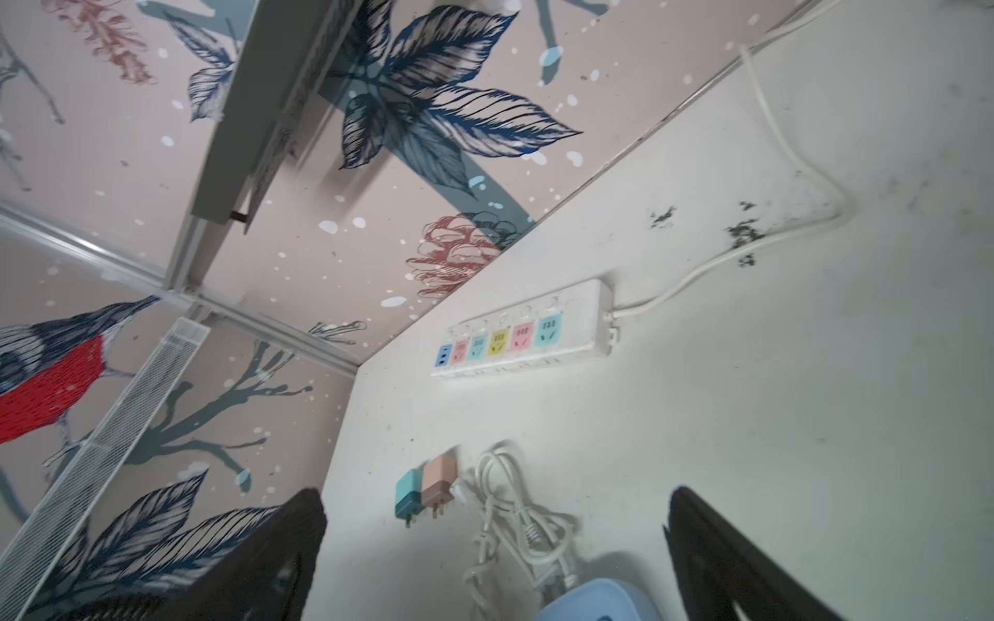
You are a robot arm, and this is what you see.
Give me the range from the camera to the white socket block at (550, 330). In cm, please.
Looks like 38.5 centimeters.
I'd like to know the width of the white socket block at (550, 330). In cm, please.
About 8.2 centimeters across.
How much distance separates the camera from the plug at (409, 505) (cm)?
Close to 44.5 centimeters.
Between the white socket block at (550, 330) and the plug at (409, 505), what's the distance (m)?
About 0.280 meters.
